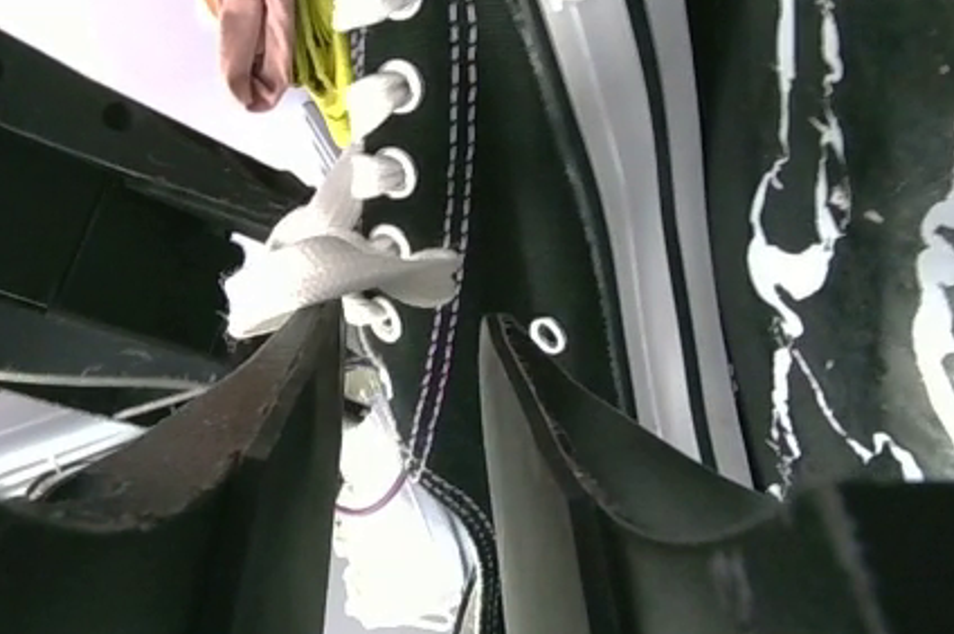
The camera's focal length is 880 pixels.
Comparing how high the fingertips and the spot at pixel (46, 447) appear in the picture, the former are higher.
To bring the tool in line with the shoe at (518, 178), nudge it right.
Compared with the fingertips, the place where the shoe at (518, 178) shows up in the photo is higher.
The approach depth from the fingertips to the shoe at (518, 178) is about 3 cm.
